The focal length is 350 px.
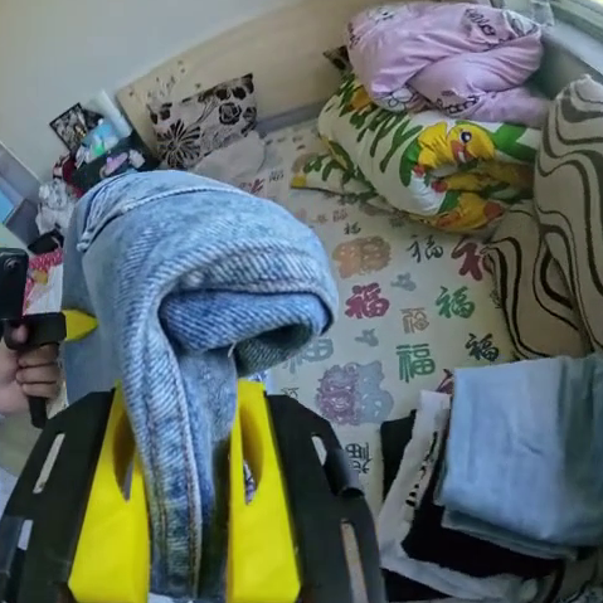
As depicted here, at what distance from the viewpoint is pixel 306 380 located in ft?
3.27

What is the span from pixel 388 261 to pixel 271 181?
2.507 feet

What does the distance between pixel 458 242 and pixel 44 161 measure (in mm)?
2854

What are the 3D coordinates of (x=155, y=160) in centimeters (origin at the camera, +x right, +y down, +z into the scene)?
(-86.5, -94.3, 209.4)

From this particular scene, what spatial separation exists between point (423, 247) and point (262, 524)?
3.926 ft

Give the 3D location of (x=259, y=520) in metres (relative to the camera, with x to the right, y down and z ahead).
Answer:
(-0.007, 0.045, 0.065)

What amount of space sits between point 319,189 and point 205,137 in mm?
788

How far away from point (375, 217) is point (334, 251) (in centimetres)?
20.8

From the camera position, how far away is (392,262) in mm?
1171

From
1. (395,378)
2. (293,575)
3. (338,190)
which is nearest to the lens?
(293,575)

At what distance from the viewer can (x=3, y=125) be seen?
75.94 inches

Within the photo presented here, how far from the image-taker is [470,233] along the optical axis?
110.2cm

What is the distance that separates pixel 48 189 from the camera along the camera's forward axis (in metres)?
2.03

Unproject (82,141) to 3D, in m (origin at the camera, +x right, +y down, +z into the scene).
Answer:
(-1.313, -1.129, 1.935)

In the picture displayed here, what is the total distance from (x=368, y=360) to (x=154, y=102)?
6.399 ft

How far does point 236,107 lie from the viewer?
5.954 feet

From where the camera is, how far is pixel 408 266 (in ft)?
3.73

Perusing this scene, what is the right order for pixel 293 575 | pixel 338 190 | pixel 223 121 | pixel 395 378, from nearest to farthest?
pixel 293 575
pixel 395 378
pixel 338 190
pixel 223 121

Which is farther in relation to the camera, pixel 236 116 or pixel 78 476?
pixel 236 116

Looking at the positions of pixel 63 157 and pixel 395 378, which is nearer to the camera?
pixel 395 378

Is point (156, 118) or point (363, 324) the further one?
point (156, 118)

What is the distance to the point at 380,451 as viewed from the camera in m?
0.82

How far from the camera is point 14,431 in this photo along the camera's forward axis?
6.453ft
